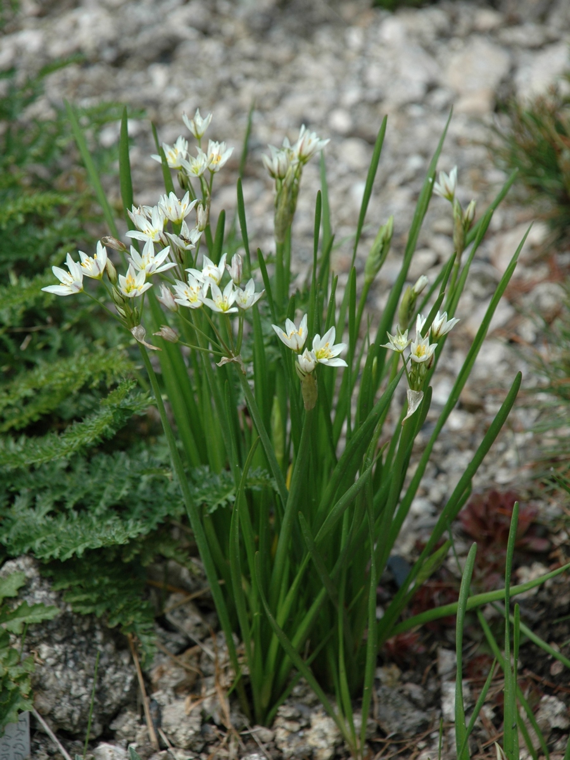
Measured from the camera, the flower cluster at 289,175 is 50 centimetres away.
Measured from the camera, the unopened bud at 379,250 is 54 centimetres away.
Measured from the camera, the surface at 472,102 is 98 centimetres away.
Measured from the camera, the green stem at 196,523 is 51 centimetres away.
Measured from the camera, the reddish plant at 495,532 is 66 centimetres away.
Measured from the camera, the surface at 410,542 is 68 centimetres away.
